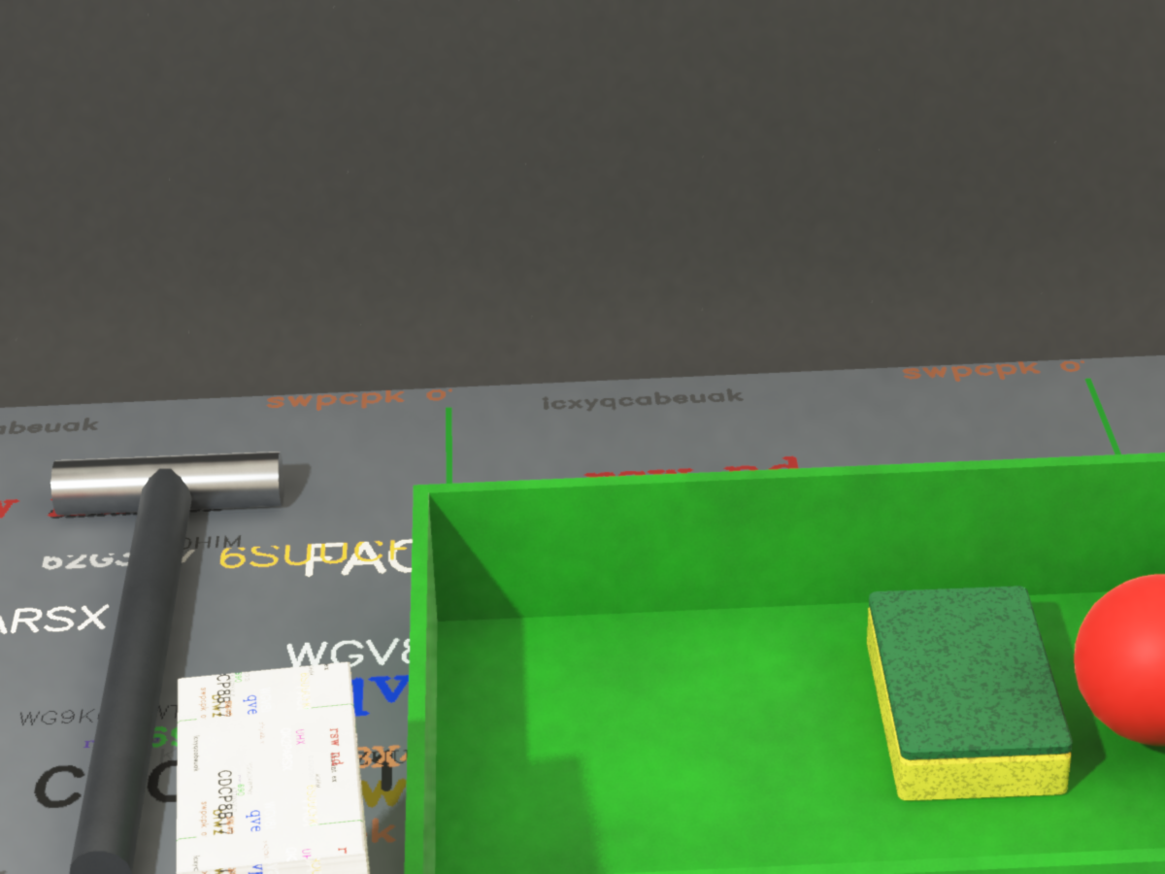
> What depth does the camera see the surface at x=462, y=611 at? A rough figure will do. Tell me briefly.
Somewhere near 1.15 m.
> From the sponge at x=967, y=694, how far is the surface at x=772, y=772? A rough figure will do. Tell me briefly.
About 0.09 m apart.
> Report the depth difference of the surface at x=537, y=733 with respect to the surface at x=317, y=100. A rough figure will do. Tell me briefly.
That's about -0.23 m.
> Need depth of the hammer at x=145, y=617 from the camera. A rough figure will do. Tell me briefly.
The hammer at x=145, y=617 sits about 1.13 m away.
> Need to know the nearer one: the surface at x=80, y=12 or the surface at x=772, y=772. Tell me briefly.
Looks like the surface at x=772, y=772.
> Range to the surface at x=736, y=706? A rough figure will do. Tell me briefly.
Roughly 1.10 m from the viewpoint.
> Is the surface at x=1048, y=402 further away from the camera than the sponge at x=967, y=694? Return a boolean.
true
